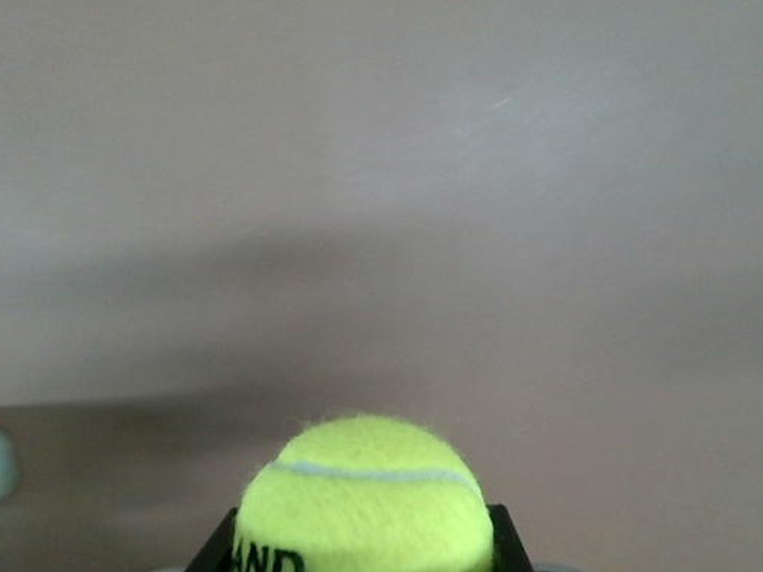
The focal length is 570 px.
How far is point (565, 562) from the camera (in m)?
0.413
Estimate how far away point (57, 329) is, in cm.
36.7
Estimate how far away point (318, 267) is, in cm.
36.3
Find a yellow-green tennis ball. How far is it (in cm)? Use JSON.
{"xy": [364, 534], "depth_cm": 11.1}
